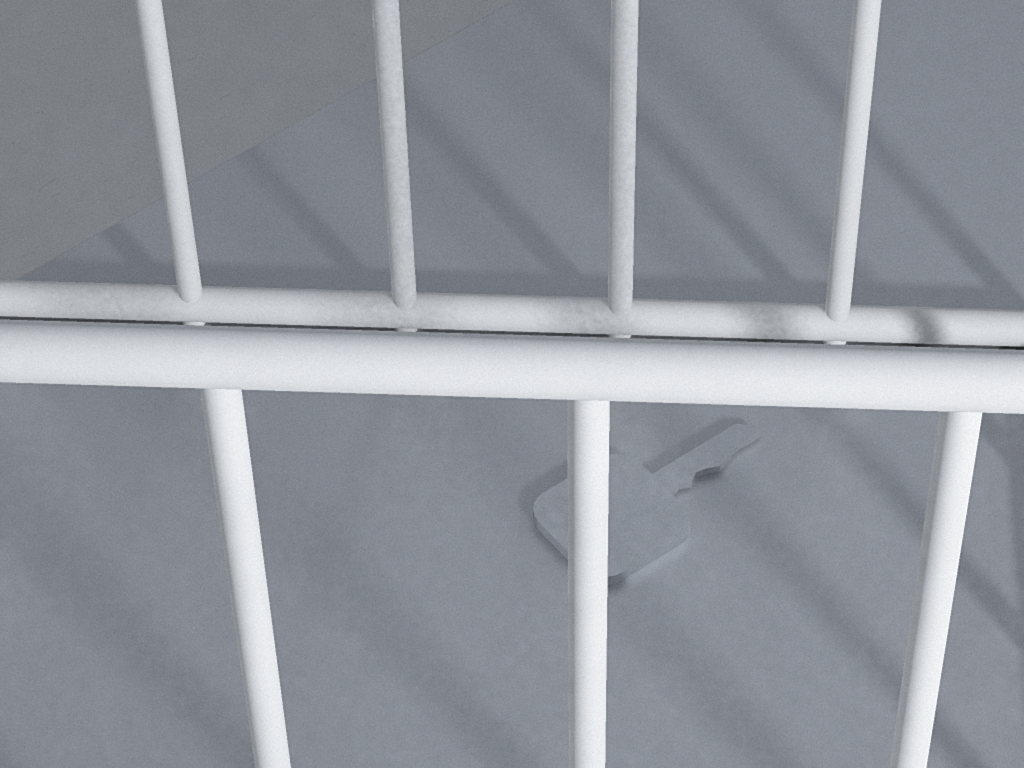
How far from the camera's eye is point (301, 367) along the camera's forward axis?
0.369 metres

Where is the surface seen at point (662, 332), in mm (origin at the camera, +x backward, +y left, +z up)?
(-643, -33, 11)

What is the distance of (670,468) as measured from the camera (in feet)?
2.035

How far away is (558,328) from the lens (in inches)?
25.33

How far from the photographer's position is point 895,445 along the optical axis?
626 mm

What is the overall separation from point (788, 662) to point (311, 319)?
0.134 meters

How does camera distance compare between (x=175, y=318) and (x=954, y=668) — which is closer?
(x=954, y=668)

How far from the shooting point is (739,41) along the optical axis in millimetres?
712

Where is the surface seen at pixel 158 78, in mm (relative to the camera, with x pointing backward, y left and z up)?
(-596, 72, 62)

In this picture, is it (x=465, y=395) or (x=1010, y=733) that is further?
(x=1010, y=733)

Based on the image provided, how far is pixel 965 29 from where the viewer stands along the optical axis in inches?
28.09

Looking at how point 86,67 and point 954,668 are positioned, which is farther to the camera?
point 86,67

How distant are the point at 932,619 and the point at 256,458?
252 millimetres

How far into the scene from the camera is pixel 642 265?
663mm

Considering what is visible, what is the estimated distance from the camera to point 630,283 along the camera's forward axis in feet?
2.083

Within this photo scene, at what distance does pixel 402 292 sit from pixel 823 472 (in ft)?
0.327

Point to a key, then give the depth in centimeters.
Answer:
(643,503), 61.3 centimeters

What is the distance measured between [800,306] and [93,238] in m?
0.163
